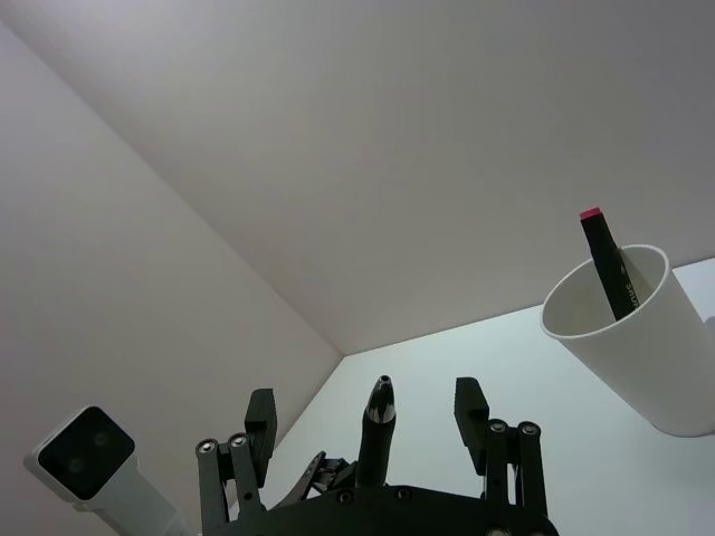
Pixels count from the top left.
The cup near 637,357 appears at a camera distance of 26 cm.
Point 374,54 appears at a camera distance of 45 cm.
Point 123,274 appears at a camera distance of 76 cm.
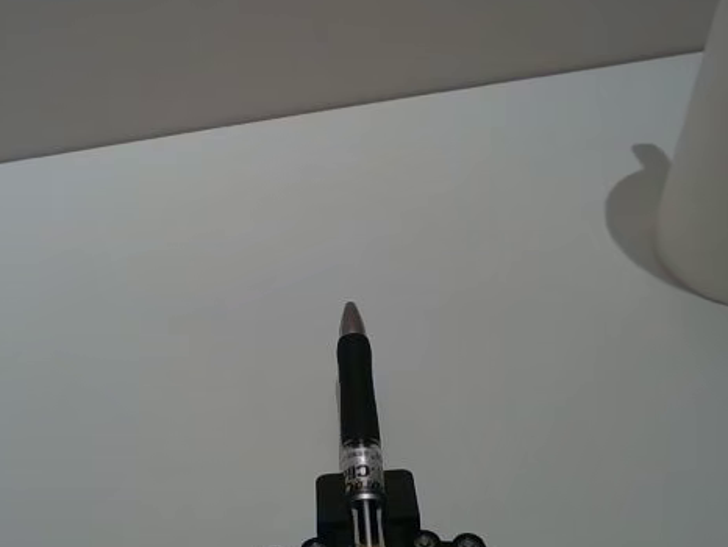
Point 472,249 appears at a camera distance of 27 cm.
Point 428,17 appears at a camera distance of 34 cm.
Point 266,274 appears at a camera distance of 25 cm.
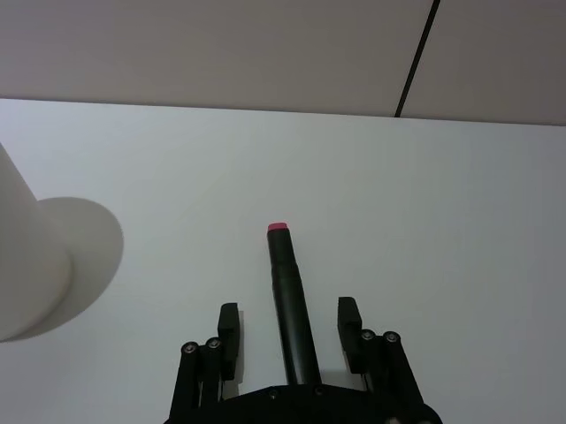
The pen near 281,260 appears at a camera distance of 19 cm.
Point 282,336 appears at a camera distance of 17 cm.
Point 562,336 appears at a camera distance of 20 cm.
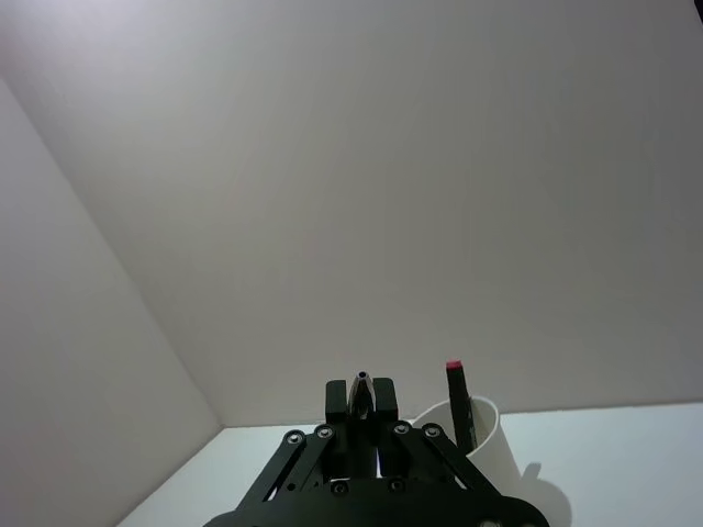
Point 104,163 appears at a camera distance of 75 cm.
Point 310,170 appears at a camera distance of 52 cm.
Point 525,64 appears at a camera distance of 35 cm.
